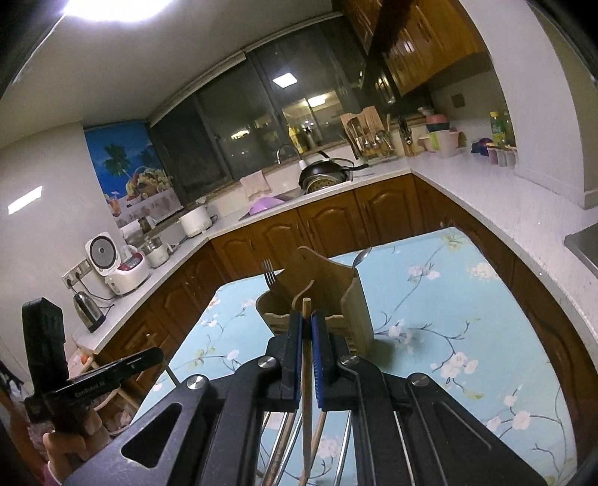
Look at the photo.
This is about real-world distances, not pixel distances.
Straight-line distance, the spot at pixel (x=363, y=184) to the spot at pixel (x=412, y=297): 0.95 meters.
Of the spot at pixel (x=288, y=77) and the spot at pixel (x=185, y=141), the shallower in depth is the spot at pixel (x=288, y=77).
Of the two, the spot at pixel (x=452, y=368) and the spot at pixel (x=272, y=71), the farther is the spot at pixel (x=272, y=71).
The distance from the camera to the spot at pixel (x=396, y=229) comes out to 1.29 meters.
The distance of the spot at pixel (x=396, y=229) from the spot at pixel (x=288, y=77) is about 1.56 meters.
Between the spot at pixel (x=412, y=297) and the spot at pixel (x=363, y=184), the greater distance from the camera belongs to the spot at pixel (x=363, y=184).
